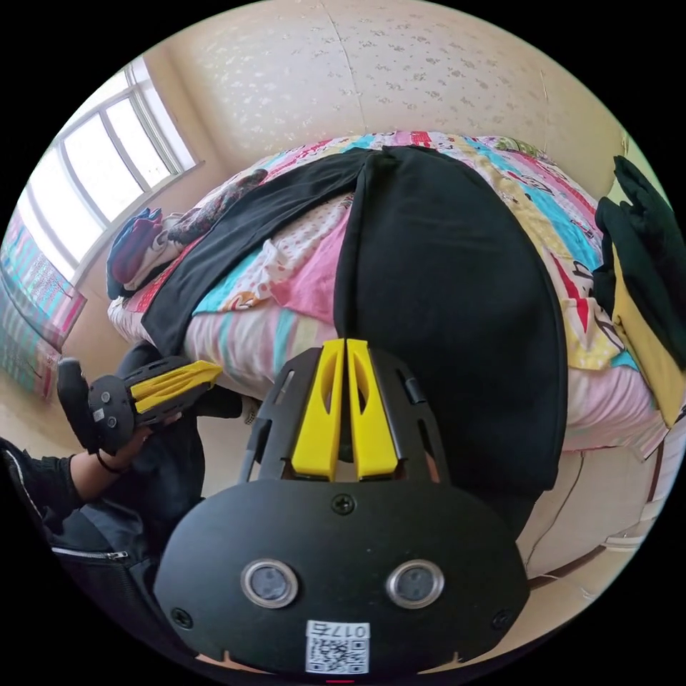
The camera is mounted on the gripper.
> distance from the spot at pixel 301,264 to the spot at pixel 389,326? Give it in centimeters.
roughly 15.3cm
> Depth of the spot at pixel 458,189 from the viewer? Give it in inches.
roughly 10.4in
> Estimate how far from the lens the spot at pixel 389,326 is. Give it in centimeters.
roughly 16.3cm
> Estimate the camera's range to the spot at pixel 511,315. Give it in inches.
roughly 5.4in
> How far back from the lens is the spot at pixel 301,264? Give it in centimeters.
roughly 24.5cm
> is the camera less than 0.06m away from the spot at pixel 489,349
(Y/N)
N
